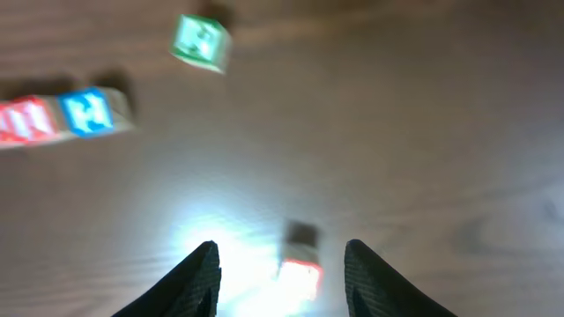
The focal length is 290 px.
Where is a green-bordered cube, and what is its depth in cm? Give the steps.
Location: (203, 39)
Edges: (196, 65), (208, 19)
Size in pixels = √((208 - 196)² + (65 - 19)²) = 48 px
Real size ≈ 3.2 cm
Distance = focal length · real size / size in pixels = 290 · 3.2 / 48 = 19.3 cm
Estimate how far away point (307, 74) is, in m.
0.232
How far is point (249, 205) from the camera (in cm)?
25.0
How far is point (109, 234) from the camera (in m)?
0.255
